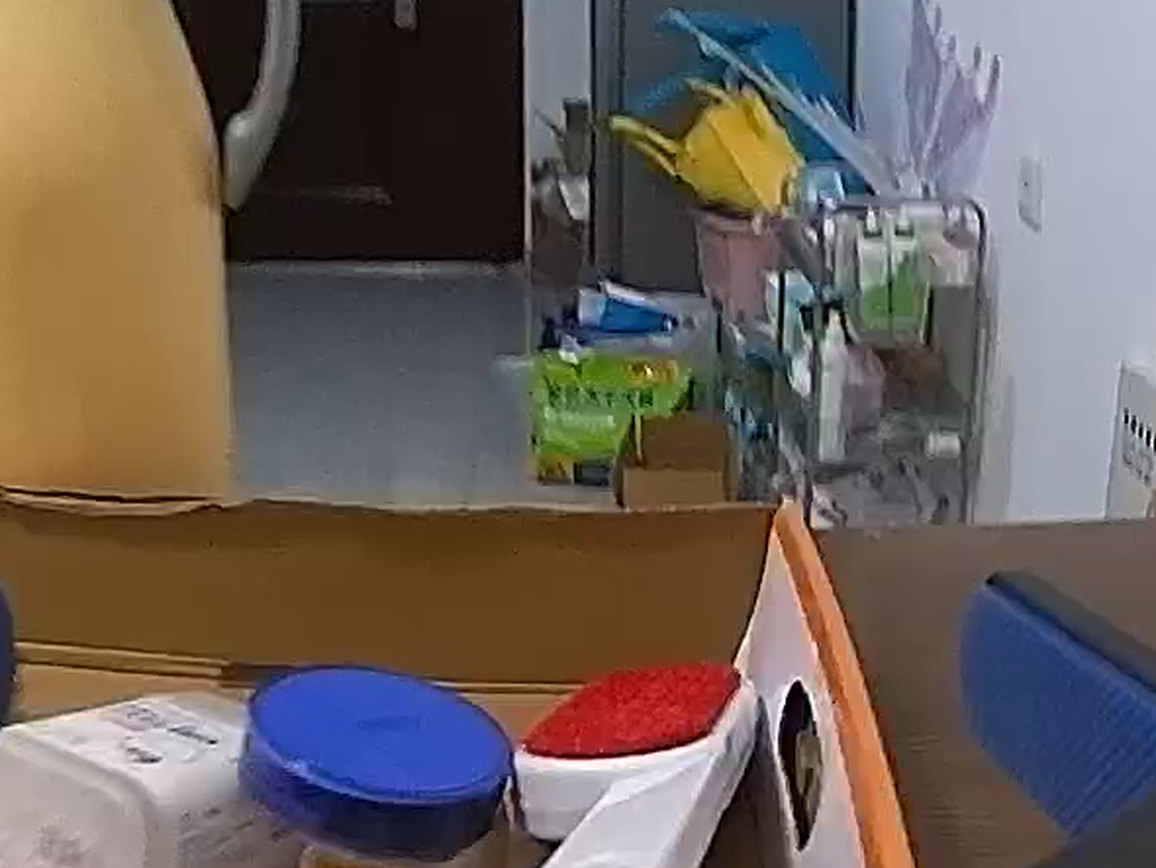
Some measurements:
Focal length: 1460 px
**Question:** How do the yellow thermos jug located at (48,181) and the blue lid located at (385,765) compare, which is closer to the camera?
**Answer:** blue lid

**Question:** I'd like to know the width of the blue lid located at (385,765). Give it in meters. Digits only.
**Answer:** 0.062

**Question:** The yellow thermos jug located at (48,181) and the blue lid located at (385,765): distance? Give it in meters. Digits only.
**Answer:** 0.259

